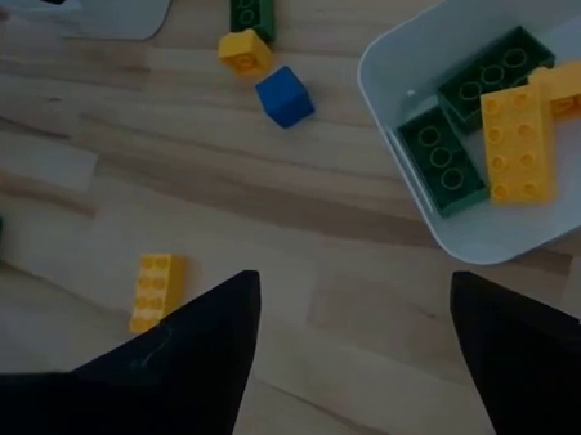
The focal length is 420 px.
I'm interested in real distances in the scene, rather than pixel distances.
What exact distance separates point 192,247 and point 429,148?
0.681 feet

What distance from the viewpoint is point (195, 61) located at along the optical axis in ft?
1.315

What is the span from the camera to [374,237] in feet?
0.947

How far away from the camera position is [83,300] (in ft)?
1.309

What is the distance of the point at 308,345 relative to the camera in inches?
11.56

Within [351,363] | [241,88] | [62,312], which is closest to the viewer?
[351,363]

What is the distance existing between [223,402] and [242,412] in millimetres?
249

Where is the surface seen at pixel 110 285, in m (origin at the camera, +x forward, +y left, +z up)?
(0.388, 0.162, -0.061)

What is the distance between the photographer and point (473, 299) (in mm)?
90

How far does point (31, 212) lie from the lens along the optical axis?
1.508 feet

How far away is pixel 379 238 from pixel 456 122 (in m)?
0.092

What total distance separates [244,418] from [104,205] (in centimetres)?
23.9

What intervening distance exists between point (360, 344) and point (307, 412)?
0.060m

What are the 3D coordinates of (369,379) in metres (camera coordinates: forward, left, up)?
(0.271, -0.052, -0.106)

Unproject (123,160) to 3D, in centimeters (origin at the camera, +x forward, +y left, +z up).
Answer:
(41.5, 16.1, 5.6)

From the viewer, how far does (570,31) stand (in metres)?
0.255

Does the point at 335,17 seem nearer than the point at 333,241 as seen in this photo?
No

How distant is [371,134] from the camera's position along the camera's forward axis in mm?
305

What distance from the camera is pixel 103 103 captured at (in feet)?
1.461

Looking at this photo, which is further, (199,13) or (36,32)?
(36,32)

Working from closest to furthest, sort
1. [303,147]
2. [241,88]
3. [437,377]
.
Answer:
[437,377] → [303,147] → [241,88]

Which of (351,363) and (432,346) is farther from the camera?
(351,363)

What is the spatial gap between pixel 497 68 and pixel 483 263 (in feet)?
0.453
